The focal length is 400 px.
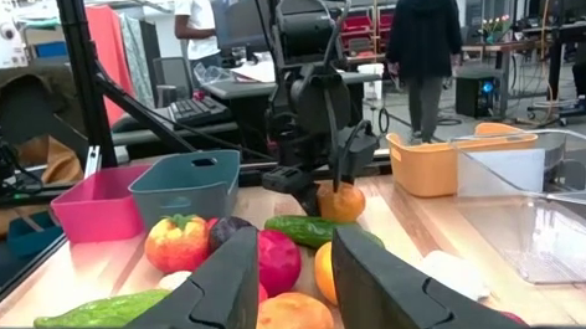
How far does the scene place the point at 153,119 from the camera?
2.440 feet

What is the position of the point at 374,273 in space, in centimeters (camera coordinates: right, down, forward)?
(1.5, 2.1, 7.7)

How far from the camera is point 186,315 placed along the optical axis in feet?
0.194

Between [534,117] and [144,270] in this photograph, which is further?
[534,117]

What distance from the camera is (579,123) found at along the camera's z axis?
13.932ft

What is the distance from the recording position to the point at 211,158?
74.3cm

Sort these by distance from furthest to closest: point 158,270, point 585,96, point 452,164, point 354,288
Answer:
point 585,96 → point 452,164 → point 158,270 → point 354,288

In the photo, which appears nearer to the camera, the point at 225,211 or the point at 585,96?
the point at 225,211

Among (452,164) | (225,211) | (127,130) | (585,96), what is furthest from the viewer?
(585,96)

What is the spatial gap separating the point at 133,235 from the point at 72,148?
116.1 cm

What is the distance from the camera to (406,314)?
0.064 m

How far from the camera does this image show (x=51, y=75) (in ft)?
4.856

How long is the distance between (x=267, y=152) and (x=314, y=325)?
31.99 inches

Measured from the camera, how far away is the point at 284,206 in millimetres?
659

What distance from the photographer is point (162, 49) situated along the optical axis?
504.0 centimetres

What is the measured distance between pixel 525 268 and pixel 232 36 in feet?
4.084

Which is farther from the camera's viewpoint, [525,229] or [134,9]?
[134,9]

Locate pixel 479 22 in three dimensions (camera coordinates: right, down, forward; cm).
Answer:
(224.8, -171.3, 513.8)

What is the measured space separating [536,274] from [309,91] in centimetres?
29.3

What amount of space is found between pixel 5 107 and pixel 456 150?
153.3 centimetres

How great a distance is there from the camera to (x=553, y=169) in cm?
60.3

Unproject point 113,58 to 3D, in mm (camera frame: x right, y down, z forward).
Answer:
(-1633, -960, 3549)

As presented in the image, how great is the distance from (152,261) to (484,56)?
5603mm
